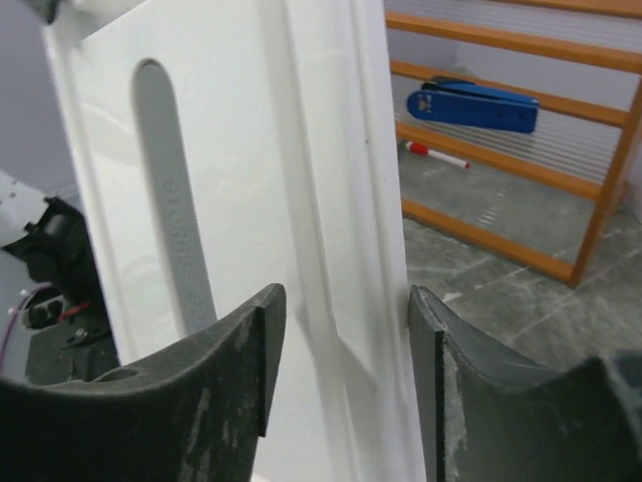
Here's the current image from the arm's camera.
The surface at (228, 449) — depth? Somewhere near 9.1 centimeters.
The surface at (65, 424) — depth? Somewhere near 4.7 centimeters.
The surface at (172, 21) — depth? Somewhere near 16.9 centimeters.
The surface at (299, 236) — depth? Somewhere near 15.2 centimeters.
The surface at (219, 166) — depth? Somewhere near 17.2 centimeters.
The surface at (516, 370) — depth? Somewhere near 6.9 centimeters.
Depth of the surface at (434, 50) from the viewer? Close to 84.7 centimeters.
I'd like to know the distance between the surface at (228, 449) and the surface at (516, 370). Somewhere around 5.9 centimeters.
